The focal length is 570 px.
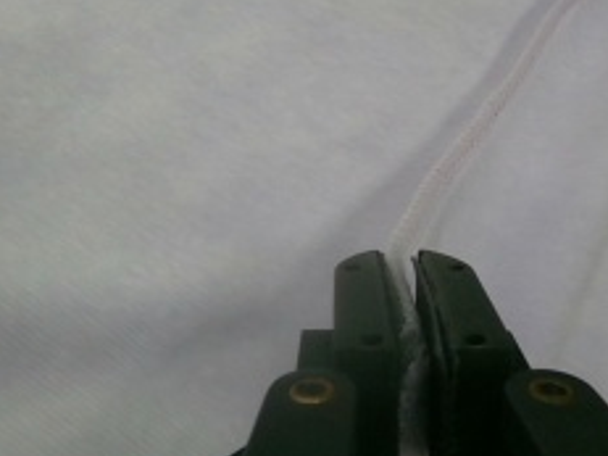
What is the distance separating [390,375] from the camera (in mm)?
76

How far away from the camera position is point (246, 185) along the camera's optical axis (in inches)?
6.06

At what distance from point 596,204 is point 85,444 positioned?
0.15 meters

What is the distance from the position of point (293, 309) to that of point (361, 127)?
0.227ft

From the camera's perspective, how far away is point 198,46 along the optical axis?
0.590 ft

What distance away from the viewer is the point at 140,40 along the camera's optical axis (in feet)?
0.58

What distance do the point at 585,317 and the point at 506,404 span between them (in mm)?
102

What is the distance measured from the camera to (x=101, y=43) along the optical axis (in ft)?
0.57

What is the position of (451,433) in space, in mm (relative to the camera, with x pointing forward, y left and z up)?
(74, -20, -28)

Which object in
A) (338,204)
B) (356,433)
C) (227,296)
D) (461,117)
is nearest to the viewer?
(356,433)

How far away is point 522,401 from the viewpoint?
0.213 feet

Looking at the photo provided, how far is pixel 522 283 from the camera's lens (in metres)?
0.15

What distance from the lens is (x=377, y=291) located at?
0.09 metres

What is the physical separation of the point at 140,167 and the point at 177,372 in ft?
0.19

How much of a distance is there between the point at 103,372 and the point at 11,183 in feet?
0.18

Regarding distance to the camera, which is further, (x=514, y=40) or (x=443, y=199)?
(x=514, y=40)

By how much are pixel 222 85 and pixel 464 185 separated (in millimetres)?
78

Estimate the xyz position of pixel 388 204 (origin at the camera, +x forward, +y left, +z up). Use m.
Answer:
(0.158, -0.024, 0.006)

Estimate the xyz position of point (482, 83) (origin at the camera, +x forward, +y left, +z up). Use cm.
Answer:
(19.6, -6.2, 5.0)

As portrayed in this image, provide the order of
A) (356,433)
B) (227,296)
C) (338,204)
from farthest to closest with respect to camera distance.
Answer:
(338,204)
(227,296)
(356,433)

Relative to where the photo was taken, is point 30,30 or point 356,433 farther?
point 30,30

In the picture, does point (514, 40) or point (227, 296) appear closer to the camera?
point (227, 296)

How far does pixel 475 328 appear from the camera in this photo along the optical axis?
0.08m
